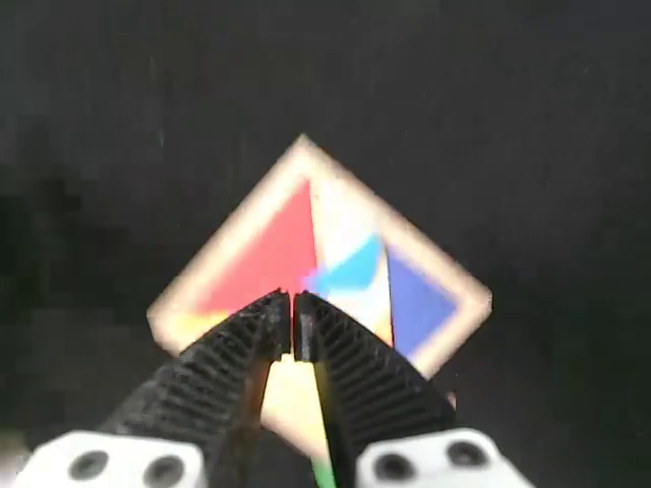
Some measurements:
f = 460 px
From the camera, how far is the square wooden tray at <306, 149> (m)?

0.230 m.

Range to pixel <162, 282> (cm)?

24.3 cm.

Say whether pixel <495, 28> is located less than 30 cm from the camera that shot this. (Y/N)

Y.

